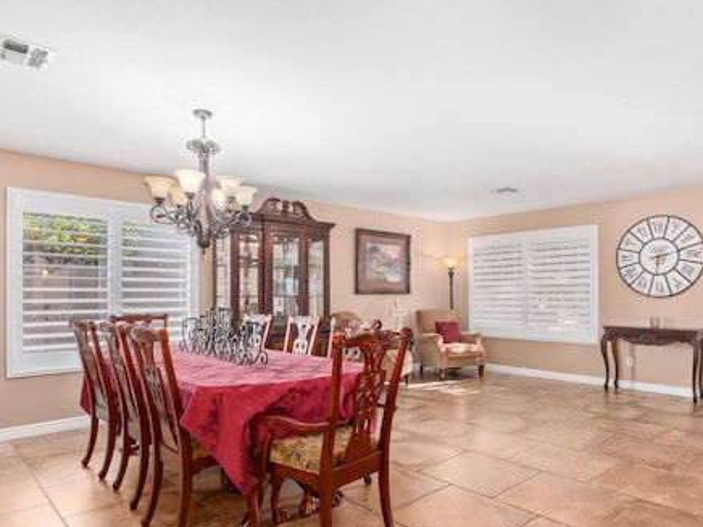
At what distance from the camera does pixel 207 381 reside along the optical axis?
2.48 metres

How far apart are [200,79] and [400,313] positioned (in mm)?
5002

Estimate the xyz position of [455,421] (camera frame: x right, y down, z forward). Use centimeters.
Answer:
(100, 151, 449)

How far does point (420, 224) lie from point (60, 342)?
5058 mm

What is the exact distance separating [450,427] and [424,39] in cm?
323

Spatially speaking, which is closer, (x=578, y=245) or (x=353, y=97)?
(x=353, y=97)

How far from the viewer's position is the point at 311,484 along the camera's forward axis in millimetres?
2163

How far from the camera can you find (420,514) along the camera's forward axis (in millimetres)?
2611

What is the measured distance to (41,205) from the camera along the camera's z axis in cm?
457

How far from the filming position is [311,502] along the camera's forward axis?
2738 millimetres

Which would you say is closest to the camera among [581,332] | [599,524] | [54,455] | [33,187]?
[599,524]

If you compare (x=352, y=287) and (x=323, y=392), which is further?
(x=352, y=287)

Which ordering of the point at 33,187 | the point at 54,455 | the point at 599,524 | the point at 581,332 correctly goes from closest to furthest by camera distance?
the point at 599,524 → the point at 54,455 → the point at 33,187 → the point at 581,332

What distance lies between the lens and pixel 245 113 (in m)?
3.50

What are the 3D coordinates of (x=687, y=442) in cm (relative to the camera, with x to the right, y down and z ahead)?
(274, 146, 365)

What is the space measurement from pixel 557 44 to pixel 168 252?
13.5 ft

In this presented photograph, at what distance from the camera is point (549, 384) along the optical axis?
20.3 feet

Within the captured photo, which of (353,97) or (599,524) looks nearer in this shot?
(599,524)

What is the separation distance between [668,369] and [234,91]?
563 centimetres

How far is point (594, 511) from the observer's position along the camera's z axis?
8.31 feet

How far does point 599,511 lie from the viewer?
253 centimetres

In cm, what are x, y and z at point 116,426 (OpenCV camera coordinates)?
(-152, 107, 329)

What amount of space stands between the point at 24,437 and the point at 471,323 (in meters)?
5.88
